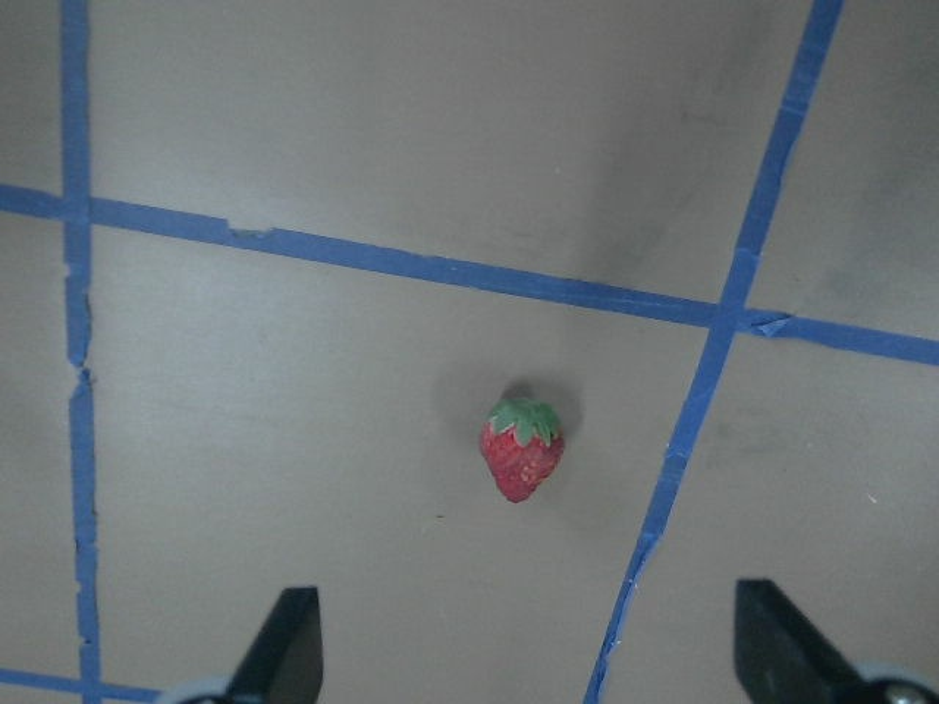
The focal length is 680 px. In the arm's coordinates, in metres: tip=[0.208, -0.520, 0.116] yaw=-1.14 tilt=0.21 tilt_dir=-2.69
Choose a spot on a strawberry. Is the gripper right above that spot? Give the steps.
Strawberry: at (520, 440)
Where the gripper would land: (505, 432)
Error right in the picture ~ 0.005 m
Error up in the picture ~ -0.002 m
Picture right, in the arm's axes = (cos(yaw), sin(yaw)) = (cos(-1.14), sin(-1.14)) = (0.418, -0.909)
Picture up, in the arm's axes = (-sin(yaw), cos(yaw)) = (0.909, 0.418)
Move = error right * picture right + error up * picture up = 0.005 * (0.418, -0.909) + (-0.002) * (0.909, 0.418) = (0.000, -0.005) m
Target = tip + move = (0.208, -0.520) + (0.000, -0.005) = (0.208, -0.525) m
Length of the move = sqrt(0.000**2 + (-0.005)**2) = 0.005 m
Lined up (within 0.02 m)? 0.005 < 0.02, so yes
